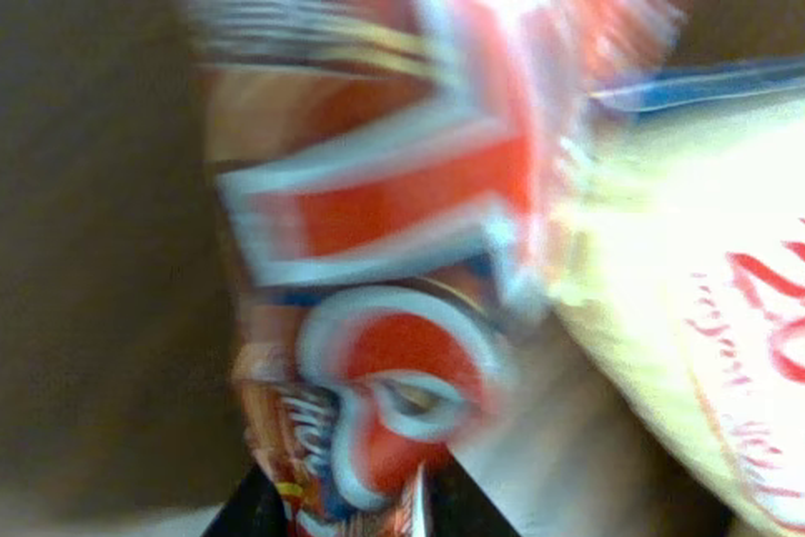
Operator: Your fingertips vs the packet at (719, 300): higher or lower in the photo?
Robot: lower
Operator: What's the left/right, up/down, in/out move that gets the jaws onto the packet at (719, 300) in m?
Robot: 0.084 m to the right, 0.021 m up, 0.037 m forward
